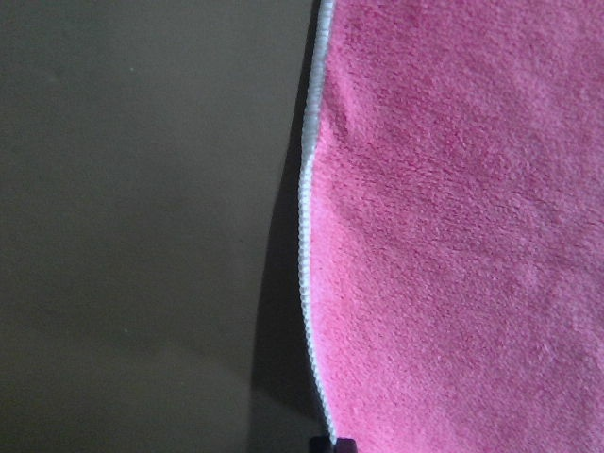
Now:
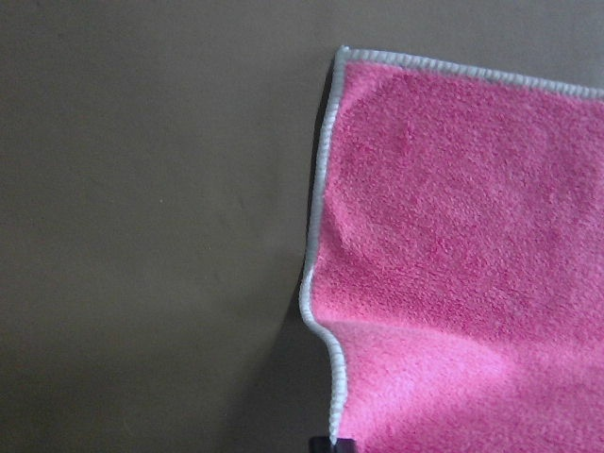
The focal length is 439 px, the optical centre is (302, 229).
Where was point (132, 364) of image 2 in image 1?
out of view
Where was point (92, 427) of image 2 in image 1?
out of view
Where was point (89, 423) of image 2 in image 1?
out of view
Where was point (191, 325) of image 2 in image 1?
out of view
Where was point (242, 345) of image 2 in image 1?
out of view
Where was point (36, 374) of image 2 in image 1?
out of view
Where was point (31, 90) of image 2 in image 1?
out of view
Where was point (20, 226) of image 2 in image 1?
out of view
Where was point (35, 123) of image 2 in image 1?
out of view
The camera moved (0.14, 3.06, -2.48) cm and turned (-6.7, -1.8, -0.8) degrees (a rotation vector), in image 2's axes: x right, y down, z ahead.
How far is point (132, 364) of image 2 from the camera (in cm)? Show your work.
Match in image 1: out of view, so can't triangulate
Depth by eye ≈ 23.3 cm
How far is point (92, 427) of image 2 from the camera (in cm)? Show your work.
Match in image 1: out of view, so can't triangulate
Depth by eye ≈ 23.7 cm
